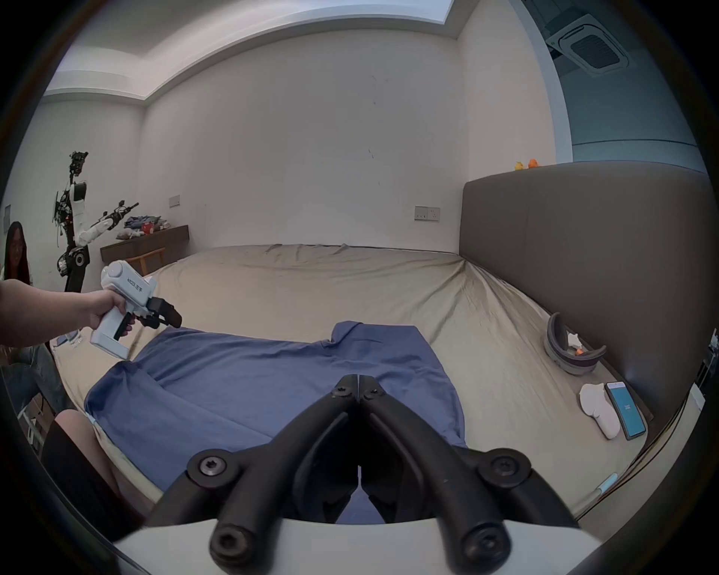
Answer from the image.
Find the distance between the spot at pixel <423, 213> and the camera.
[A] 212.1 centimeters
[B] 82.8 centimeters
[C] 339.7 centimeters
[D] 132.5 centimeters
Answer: [D]
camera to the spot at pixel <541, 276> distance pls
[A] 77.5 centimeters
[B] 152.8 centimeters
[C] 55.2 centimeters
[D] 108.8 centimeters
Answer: [C]
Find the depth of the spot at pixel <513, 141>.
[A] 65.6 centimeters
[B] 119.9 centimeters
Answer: [A]
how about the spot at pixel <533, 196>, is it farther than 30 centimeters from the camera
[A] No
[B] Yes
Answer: [B]
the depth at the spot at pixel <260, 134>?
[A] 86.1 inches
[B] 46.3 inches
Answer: [B]
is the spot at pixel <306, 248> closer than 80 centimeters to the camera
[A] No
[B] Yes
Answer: [A]
